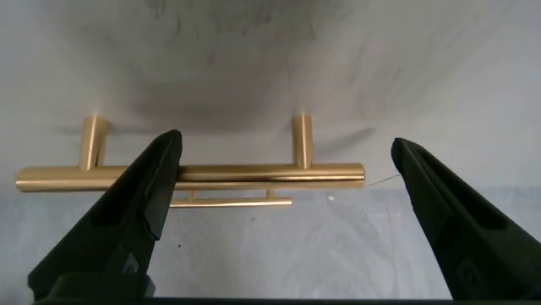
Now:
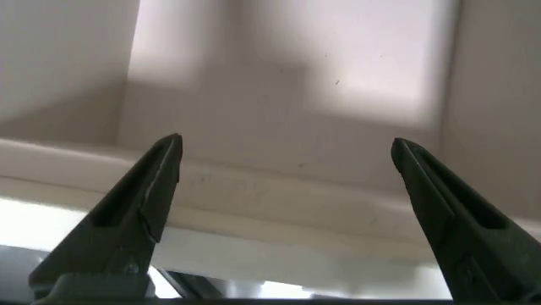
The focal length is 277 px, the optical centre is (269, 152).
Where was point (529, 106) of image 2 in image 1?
out of view
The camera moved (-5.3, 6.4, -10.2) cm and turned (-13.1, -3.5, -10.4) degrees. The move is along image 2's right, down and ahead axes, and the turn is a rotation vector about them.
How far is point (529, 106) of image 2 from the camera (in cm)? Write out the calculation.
In image 1: out of view, so can't triangulate
Depth ≈ 18.1 cm
